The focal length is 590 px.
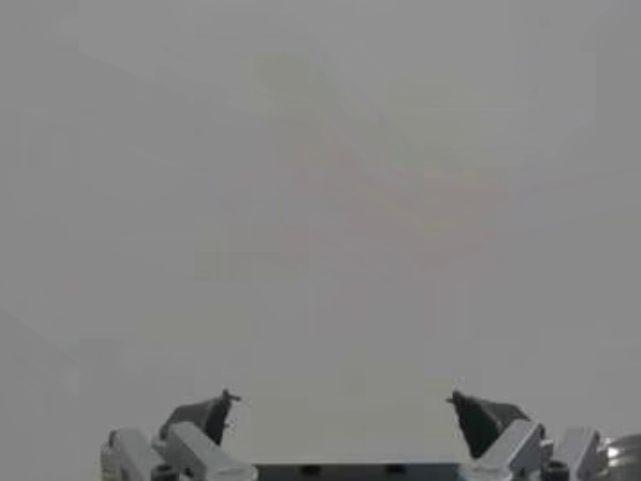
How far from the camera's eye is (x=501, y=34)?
22.98 inches

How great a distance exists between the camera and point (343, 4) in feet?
1.85

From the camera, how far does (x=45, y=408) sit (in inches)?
19.48

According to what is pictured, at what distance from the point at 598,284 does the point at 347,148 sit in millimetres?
284

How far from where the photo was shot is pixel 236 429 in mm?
518

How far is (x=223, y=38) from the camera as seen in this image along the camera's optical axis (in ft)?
1.78

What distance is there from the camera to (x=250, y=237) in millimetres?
535

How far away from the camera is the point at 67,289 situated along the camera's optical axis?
1.661 ft

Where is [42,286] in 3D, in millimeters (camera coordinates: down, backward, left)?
(40, -503, 241)

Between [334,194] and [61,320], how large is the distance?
265 mm

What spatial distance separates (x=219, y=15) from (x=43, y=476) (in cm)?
43.3

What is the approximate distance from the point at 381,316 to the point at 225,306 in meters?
0.14

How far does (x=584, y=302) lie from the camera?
0.58 meters

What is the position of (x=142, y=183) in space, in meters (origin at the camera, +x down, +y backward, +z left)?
(-0.049, -0.523, 0.157)

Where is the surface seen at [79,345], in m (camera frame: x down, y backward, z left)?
(0.091, -0.504, 0.209)

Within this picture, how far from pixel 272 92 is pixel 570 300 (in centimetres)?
34.9

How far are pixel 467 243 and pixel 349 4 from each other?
248 mm

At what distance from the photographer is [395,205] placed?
558 millimetres
